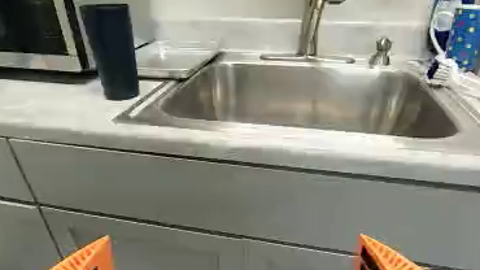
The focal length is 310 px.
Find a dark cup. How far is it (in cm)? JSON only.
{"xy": [107, 22], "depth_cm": 51.7}
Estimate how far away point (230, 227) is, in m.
0.540
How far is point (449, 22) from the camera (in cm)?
70.6
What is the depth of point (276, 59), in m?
0.812
